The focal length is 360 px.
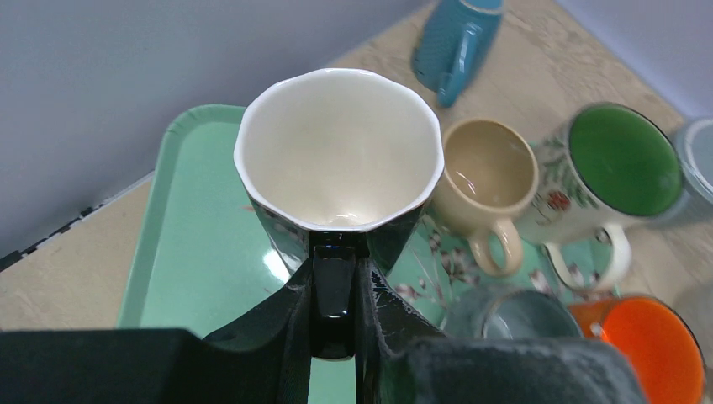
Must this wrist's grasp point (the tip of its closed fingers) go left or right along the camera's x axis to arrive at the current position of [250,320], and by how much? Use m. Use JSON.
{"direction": "left", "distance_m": 0.017}

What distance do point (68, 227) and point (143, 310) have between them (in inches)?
4.53

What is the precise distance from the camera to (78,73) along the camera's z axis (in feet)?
0.81

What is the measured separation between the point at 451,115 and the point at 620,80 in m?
0.25

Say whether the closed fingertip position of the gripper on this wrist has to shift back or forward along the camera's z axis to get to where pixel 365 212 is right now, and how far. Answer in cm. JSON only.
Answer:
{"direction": "forward", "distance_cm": 3.8}

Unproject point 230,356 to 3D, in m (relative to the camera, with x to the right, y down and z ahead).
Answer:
(-0.013, 0.015, 0.035)

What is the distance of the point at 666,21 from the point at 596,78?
98mm

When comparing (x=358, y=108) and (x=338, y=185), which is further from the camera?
(x=338, y=185)

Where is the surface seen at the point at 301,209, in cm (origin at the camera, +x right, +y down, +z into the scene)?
(-2.9, 0.2, 17.3)

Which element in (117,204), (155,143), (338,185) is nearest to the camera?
(338,185)

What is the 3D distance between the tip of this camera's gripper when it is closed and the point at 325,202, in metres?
0.04

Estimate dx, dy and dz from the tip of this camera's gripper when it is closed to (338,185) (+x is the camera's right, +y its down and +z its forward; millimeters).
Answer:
(-4, -35, 33)

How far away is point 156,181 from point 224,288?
11.3 centimetres

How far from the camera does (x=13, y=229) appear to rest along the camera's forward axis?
0.31 meters

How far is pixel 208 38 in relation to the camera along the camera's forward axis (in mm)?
298

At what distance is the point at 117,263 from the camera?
0.31m

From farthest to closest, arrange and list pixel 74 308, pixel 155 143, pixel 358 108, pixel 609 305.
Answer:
pixel 155 143 > pixel 74 308 > pixel 609 305 > pixel 358 108

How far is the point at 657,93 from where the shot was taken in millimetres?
484

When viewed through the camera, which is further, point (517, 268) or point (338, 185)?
point (517, 268)

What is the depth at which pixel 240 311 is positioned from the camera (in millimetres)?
307

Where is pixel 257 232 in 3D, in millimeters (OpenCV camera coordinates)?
(-95, 25, 331)

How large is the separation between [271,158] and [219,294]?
0.672 ft

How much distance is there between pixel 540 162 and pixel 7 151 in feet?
1.34

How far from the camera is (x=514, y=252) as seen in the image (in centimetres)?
27.9

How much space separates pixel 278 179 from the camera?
156mm

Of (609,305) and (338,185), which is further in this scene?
(609,305)

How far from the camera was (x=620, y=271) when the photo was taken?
0.27m
